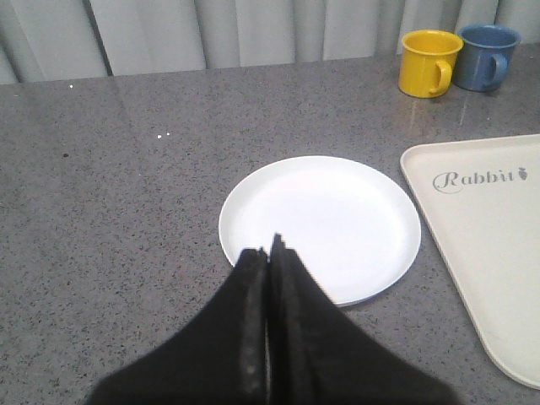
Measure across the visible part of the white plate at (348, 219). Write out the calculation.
Actual size ~ 18.4 cm
Edges: (232, 189), (414, 258)
Size in the image = sqrt((414 - 232)**2 + (258 - 189)**2) = 195 px
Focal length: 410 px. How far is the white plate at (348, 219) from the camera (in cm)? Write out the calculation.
Depth = focal length * actual size / size in the image = 410 * 18.4 / 195 = 38.7 cm
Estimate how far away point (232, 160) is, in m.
0.491
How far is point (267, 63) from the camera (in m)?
0.673
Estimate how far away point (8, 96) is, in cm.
64.6
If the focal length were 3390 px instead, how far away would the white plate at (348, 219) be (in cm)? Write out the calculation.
Depth = focal length * actual size / size in the image = 3390 * 18.4 / 195 = 319.9 cm
